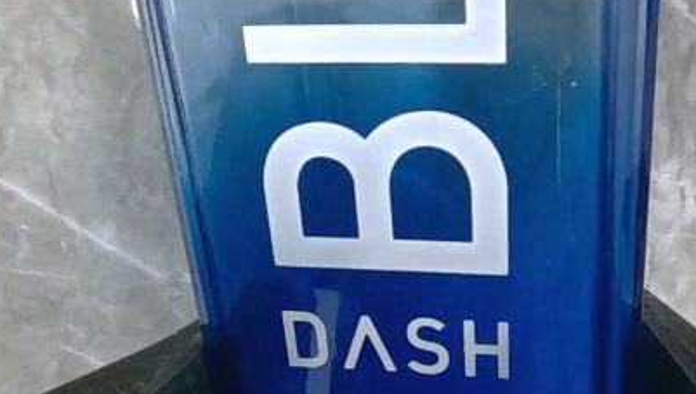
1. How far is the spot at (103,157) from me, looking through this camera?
0.171 metres
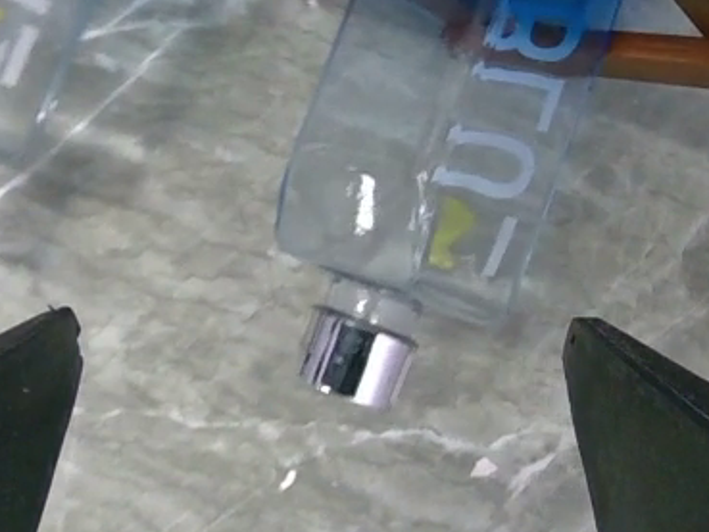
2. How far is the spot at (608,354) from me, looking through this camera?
0.123 metres
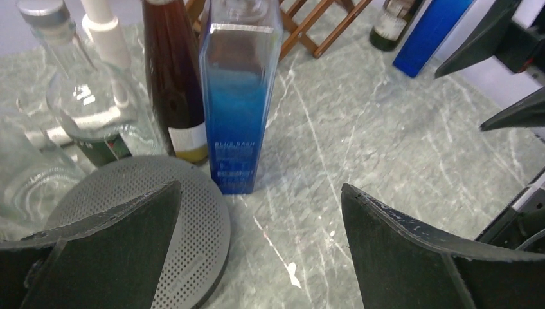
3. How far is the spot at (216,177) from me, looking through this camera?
0.363 metres
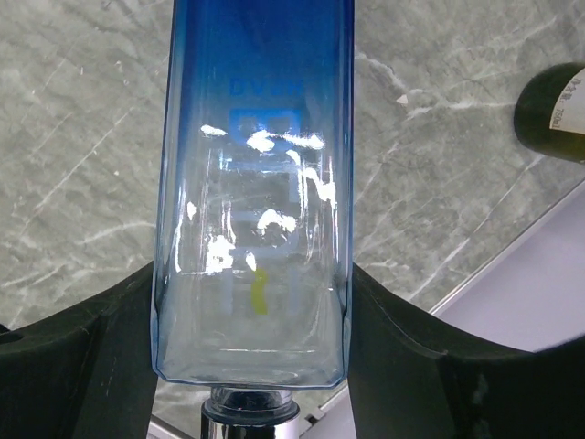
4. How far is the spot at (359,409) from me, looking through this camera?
0.110 metres
